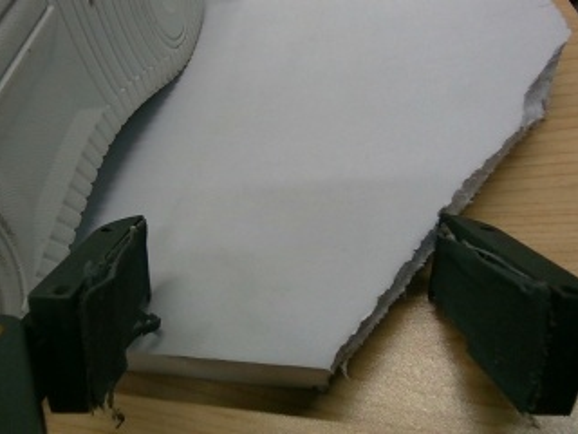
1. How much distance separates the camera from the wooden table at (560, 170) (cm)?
about 12.5 cm
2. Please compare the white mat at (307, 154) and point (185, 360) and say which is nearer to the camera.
point (185, 360)
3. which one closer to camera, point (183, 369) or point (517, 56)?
point (183, 369)
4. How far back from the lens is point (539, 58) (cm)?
about 12.6 cm
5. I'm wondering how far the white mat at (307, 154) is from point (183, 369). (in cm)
about 7.5 cm
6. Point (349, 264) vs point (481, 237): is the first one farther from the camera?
yes
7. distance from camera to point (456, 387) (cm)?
about 9.8 cm
